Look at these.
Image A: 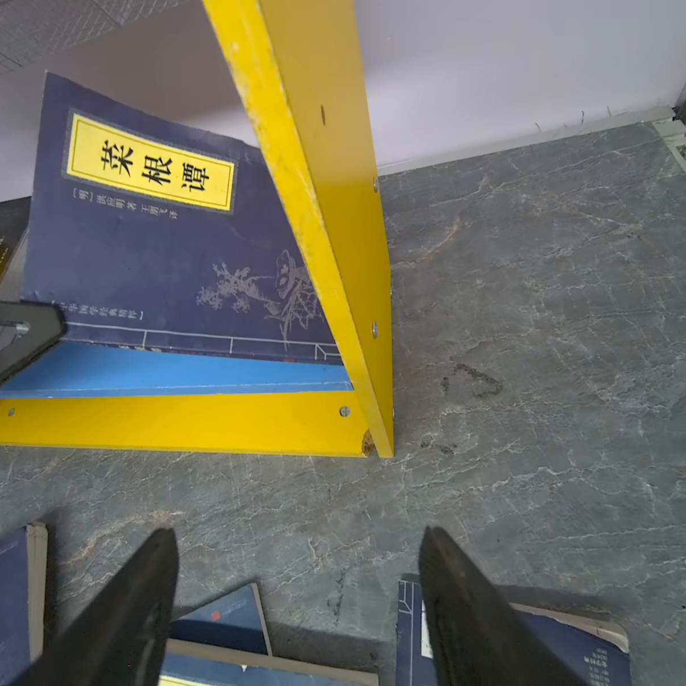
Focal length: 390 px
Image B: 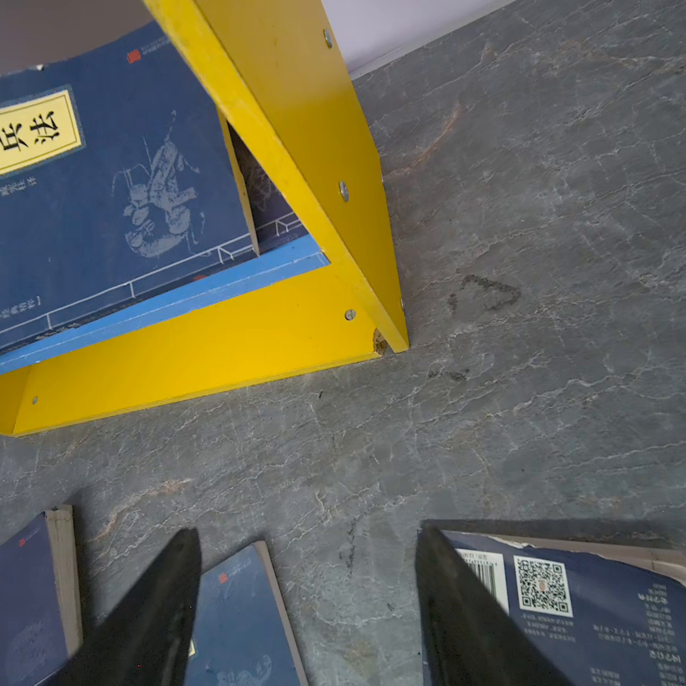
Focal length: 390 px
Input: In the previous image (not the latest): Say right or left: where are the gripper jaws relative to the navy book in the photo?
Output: right
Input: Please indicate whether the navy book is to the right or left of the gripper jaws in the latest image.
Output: left
